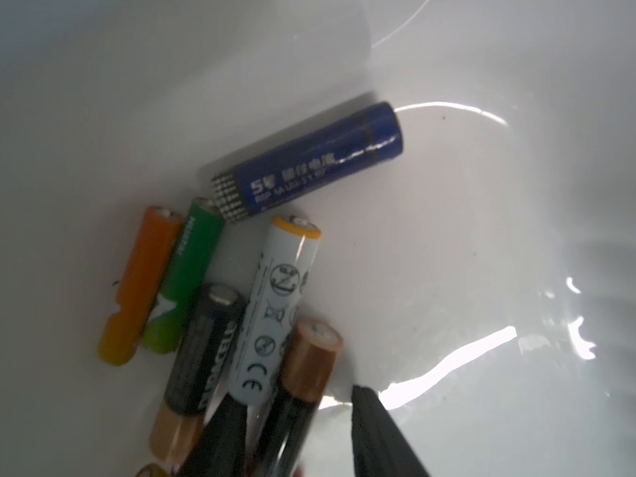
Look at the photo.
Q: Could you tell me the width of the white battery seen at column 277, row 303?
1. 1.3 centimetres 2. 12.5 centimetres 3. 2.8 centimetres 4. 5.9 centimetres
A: 1
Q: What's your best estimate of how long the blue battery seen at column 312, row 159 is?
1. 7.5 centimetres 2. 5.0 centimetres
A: 2
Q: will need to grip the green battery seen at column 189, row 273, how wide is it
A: 1.0 centimetres
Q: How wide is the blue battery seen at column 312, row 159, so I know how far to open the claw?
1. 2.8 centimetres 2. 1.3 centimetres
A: 2
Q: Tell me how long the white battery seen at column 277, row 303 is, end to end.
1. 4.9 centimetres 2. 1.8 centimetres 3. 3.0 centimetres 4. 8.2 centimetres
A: 1
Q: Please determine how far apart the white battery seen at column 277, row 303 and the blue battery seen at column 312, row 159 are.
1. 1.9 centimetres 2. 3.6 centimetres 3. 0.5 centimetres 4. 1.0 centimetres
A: 2
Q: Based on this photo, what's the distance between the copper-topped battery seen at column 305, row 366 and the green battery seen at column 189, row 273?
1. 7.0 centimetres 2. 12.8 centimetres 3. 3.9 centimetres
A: 3
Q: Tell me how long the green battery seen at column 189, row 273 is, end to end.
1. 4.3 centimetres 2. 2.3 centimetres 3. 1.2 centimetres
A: 1
